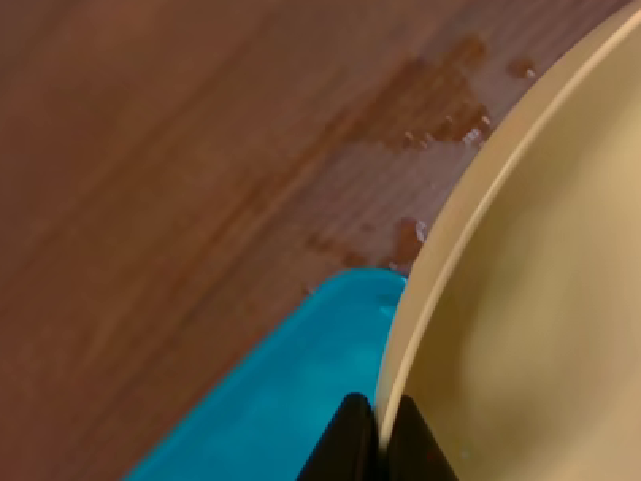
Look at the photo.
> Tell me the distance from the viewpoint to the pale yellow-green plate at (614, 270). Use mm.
95 millimetres
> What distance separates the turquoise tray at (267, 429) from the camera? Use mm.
321 millimetres
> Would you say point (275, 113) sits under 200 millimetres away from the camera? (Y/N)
N
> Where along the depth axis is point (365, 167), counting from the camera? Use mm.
313 millimetres
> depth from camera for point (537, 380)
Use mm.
100 millimetres
